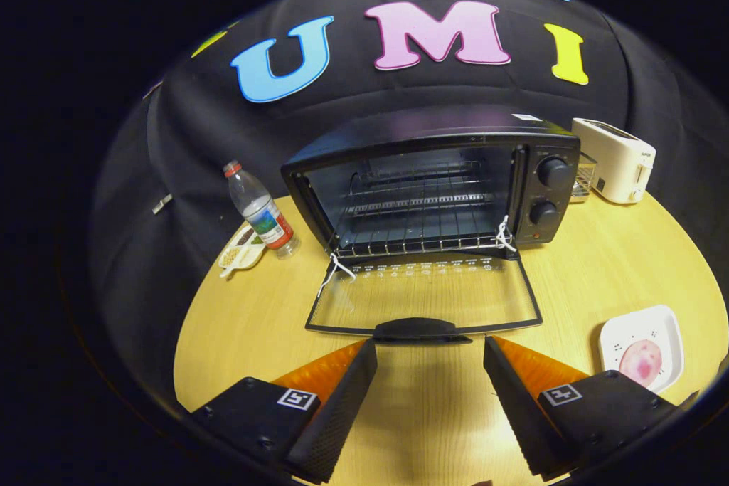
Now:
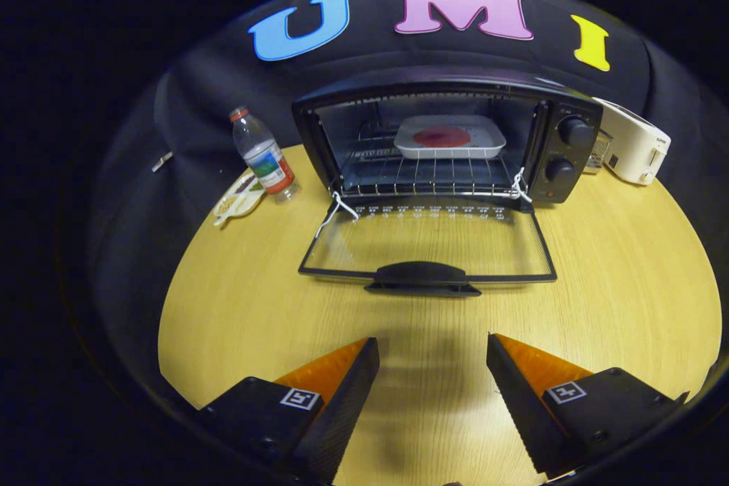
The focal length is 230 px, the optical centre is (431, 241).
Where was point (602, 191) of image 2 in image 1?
[591, 217]
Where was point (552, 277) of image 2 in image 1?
[539, 321]
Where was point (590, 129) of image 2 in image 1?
[569, 167]
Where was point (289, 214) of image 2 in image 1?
[291, 269]
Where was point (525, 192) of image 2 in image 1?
[510, 241]
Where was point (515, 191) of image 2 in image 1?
[500, 242]
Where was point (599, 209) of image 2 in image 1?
[587, 240]
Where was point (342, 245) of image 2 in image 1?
[342, 304]
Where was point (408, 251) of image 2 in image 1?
[404, 307]
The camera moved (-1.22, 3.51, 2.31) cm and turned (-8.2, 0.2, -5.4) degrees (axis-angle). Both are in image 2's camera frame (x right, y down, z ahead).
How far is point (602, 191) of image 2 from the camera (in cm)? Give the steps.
Same point in image 1: (591, 217)
Lens distortion: too large to triangulate
Estimated depth ≈ 32.5 cm
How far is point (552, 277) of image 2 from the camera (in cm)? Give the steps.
Same point in image 1: (539, 321)
Lens distortion: too large to triangulate
Estimated depth ≈ 19.4 cm
